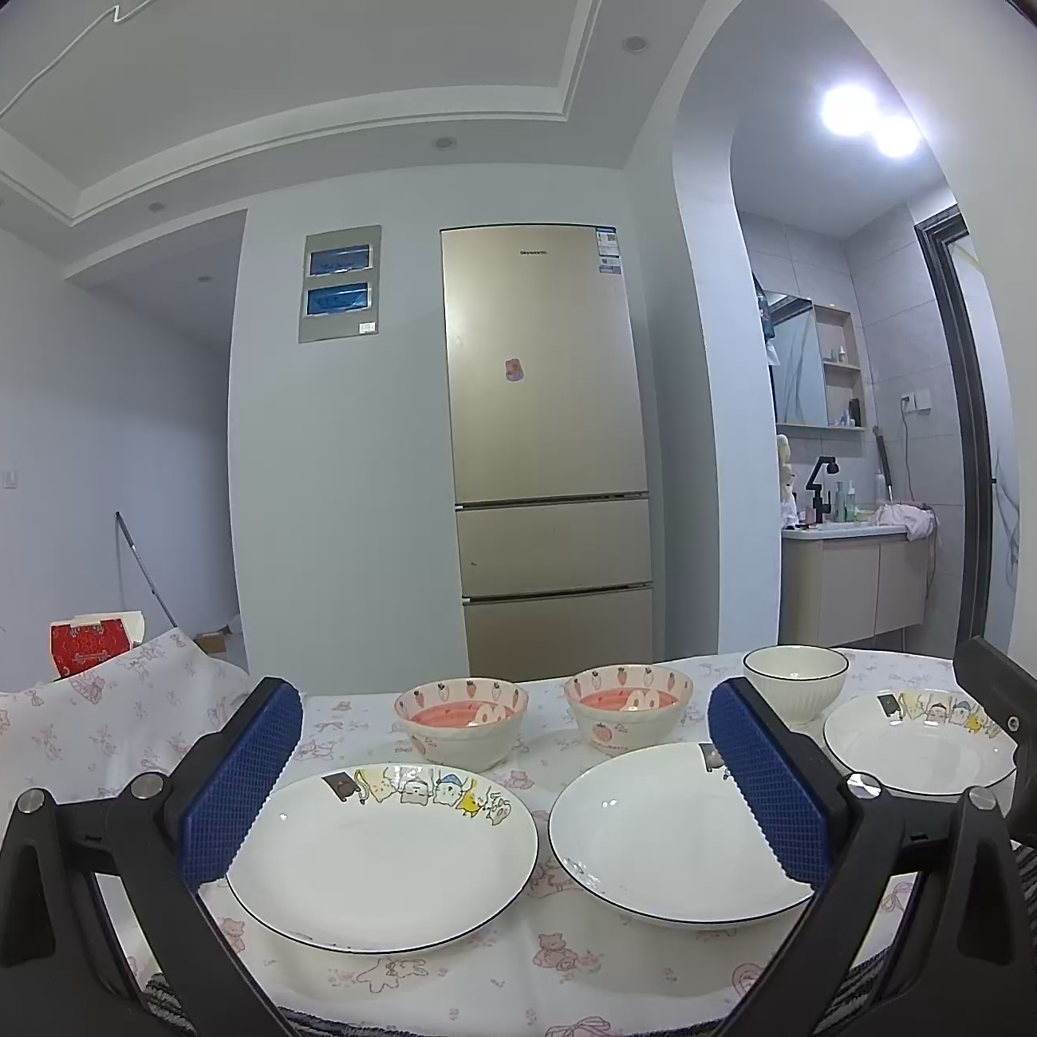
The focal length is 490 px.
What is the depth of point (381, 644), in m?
1.800
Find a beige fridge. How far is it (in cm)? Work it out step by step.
Position in the image: (544, 387)
Opposite edges: (453, 456), (643, 445)
Apparent span = √((643 - 453)² + (456 - 445)²) = 190 px
Real span ≈ 50.9 cm
Distance from the camera = focal length · real span / apparent span = 490 · 50.9 / 190 = 131.3 cm
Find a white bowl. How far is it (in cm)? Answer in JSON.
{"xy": [814, 685], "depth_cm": 37.3}
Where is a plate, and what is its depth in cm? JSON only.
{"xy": [371, 858], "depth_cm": 28.5}
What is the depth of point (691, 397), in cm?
148.5
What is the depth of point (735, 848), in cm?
24.7
